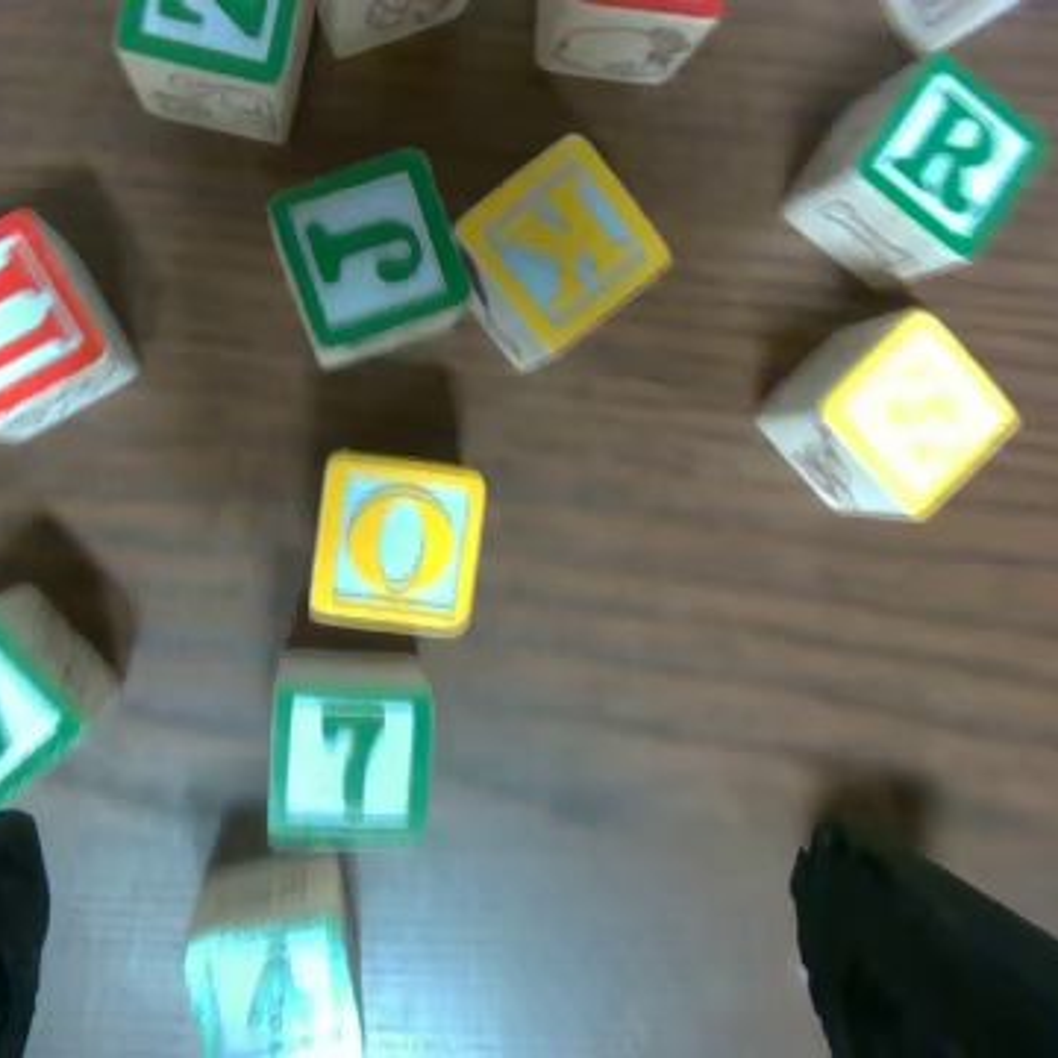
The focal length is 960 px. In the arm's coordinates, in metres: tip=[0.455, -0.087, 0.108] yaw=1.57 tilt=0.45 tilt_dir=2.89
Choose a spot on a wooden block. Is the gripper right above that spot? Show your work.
Wooden block: pixel (562, 245)
Spot straight below the gripper: (356, 701)
Offset right in the picture ≈ 0.037 m
Offset up in the picture ≈ 0.084 m
Picture right, in the arm's axes = (cos(yaw), sin(yaw)) = (cos(1.57), sin(1.57)) = (0.001, 1.000)
Picture up, in the arm's axes = (-sin(yaw), cos(yaw)) = (-1.000, 0.001)
Move = offset right × picture right + offset up × picture up = 0.037 × (0.001, 1.000) + 0.084 × (-1.000, 0.001) = (-0.084, 0.037) m
Target = tip + move = (0.455, -0.087) + (-0.084, 0.037) = (0.371, -0.050) m
Length of the move = √((-0.084)² + 0.037²) = 0.092 m
Lined up (within 0.02 m)? 0.092 ≥ 0.02, so no
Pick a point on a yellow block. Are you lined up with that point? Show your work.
Yellow block: pixel (404, 504)
Spot straight below the gripper: (356, 701)
Offset right in the picture ≈ 0.008 m
Offset up in the picture ≈ 0.037 m
Picture right, in the arm's axes = (cos(yaw), sin(yaw)) = (cos(1.57), sin(1.57)) = (0.001, 1.000)
Picture up, in the arm's axes = (-sin(yaw), cos(yaw)) = (-1.000, 0.001)
Move = offset right × picture right + offset up × picture up = 0.008 × (0.001, 1.000) + 0.037 × (-1.000, 0.001) = (-0.037, 0.008) m
Target = tip + move = (0.455, -0.087) + (-0.037, 0.008) = (0.418, -0.079) m
Length of the move = √((-0.037)² + 0.008²) = 0.038 m
Lined up (within 0.02 m)? 0.038 ≥ 0.02, so no
